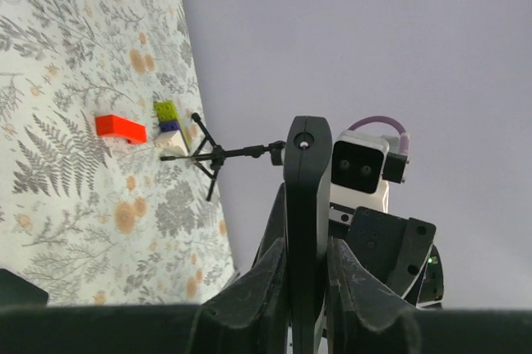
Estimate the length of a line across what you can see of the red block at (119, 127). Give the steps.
True size ≈ 6.9 cm
Endpoints: (95, 122), (145, 134)
Size in pixels = sqrt((145 - 95)^2 + (134 - 122)^2) = 51 px
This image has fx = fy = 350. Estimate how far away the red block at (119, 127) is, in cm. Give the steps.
Distance from the camera = focal length * true size / size in pixels = 350 * 6.9 / 51 = 47.4 cm
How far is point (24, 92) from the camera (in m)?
0.36
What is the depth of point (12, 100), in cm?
34.5
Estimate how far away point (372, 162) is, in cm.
27.7
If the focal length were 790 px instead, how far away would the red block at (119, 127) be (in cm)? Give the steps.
Distance from the camera = focal length * true size / size in pixels = 790 * 6.9 / 51 = 106.9 cm
